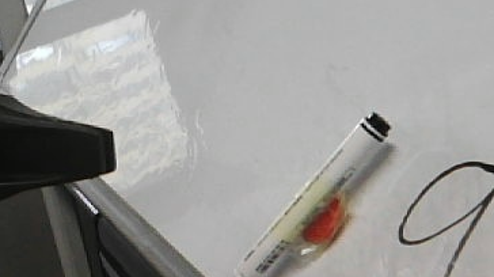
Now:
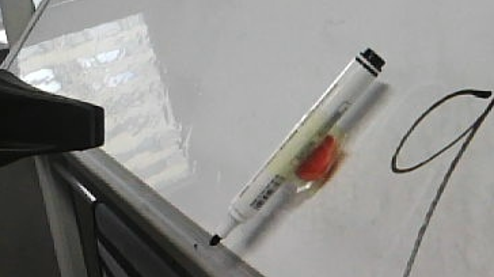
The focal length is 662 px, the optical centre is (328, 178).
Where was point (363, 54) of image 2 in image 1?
[368, 120]
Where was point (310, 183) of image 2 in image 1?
[316, 246]
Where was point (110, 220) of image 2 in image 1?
[112, 235]
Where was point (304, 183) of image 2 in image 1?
[310, 246]
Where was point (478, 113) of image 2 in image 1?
[487, 189]
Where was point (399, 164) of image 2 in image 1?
[407, 235]
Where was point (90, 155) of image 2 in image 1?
[90, 183]
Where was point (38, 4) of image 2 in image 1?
[31, 8]
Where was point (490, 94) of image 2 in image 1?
out of view
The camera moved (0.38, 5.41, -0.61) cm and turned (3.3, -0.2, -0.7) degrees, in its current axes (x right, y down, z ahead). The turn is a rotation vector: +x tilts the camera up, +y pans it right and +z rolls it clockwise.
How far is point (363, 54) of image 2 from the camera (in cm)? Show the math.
Same point in image 1: (368, 120)
Lens distortion: small
With the camera's turn undone = (368, 120) rotated by (-3.3, 0.2, 0.7) degrees = (371, 159)
Parallax in y = 159 - 54 = 105 px
Pixels from centre = 159 - 178 = -19 px
Depth = (focal length * move down - pixels from centre * move ahead) / parallax = (662 * 5.41 - (-19) * (-0.61)) / 105 = (3581.42 - 11.59) / 105 = 3569.83 / 105 = 34.0 cm
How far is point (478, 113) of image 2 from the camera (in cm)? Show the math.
Same point in image 1: (487, 189)
Lens distortion: small
With the camera's turn undone = (487, 189) rotated by (-3.3, 0.2, 0.7) degrees = (490, 229)
Parallax in y = 229 - 113 = 116 px
Pixels from centre = 229 - 178 = 51 px
Depth = (focal length * move down - pixels from centre * move ahead) / parallax = (662 * 5.41 - 51 * (-0.61)) / 116 = (3581.42 - (-31.11)) / 116 = 3612.53 / 116 = 31.1 cm
